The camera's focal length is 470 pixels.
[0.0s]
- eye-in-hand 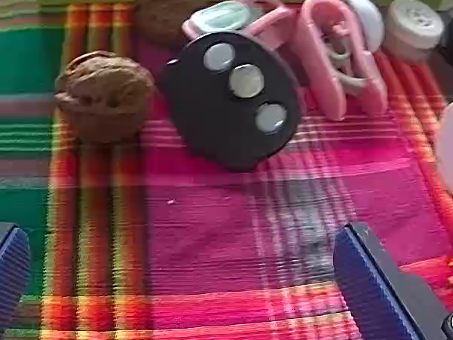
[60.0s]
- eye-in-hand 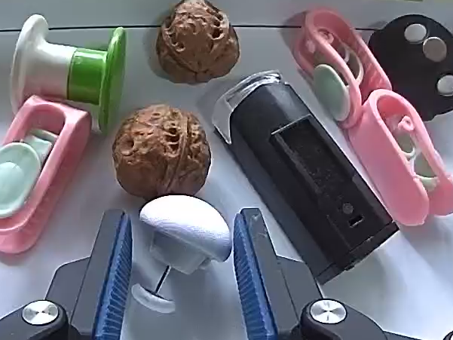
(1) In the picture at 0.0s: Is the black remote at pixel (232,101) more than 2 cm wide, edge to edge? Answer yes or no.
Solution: Yes.
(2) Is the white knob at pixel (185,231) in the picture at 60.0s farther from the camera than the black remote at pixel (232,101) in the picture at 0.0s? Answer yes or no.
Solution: No.
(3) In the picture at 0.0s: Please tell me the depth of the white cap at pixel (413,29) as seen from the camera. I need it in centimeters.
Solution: 18.0 cm.
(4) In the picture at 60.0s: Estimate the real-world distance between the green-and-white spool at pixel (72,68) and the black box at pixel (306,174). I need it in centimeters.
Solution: 7.6 cm.
